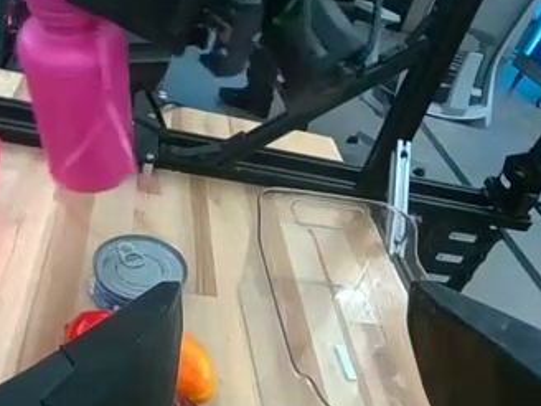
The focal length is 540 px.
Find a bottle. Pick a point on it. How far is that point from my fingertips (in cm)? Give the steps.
Where the fingertips would meet: pixel (303, 304), depth ~ 11.0 cm
Bottle: pixel (73, 50), depth ~ 34.1 cm
Ahead = object depth - fingertip depth = 34.1 - 11.0 = 23.1 cm
Right of the fingertips ~ -12.6 cm
Down from the fingertips ~ -12.2 cm
Total distance = sqrt(ahead**2 + right**2 + down**2) = sqrt(23.1**2 + (-12.6)**2 + (-12.2)**2) = 29.0 cm
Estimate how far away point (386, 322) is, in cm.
56.8
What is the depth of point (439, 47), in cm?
62.8
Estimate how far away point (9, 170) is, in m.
0.592
